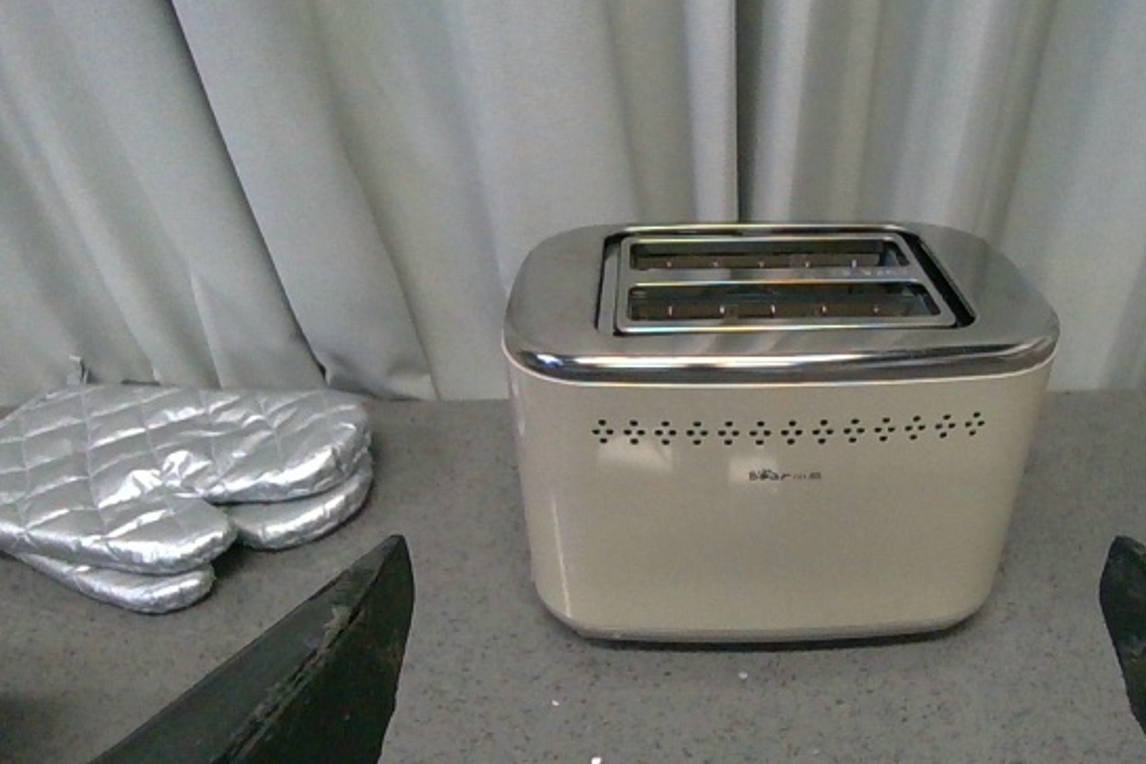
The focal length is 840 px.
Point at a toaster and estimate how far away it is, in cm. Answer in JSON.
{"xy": [777, 418], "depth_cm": 34.9}
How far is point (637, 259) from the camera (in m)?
0.437
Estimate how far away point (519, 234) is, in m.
0.565
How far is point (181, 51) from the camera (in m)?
0.498
